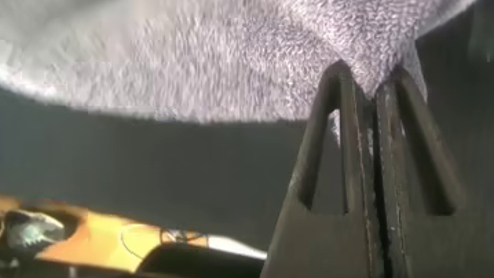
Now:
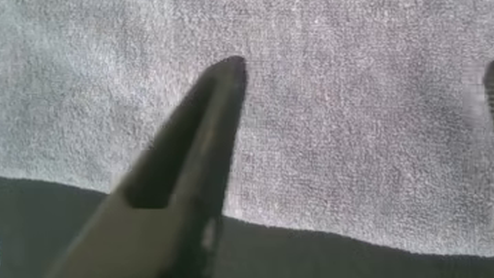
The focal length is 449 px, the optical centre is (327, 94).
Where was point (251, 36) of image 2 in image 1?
out of view
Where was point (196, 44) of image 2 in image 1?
out of view
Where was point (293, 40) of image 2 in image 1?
out of view
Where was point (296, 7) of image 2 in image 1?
out of view
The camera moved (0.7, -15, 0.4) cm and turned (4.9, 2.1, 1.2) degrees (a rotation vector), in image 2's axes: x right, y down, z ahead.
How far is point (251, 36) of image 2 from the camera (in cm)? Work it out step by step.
Match in image 1: out of view, so can't triangulate
Depth ≈ 21.2 cm
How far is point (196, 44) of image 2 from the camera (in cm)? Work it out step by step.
Match in image 1: out of view, so can't triangulate
Depth ≈ 22.0 cm
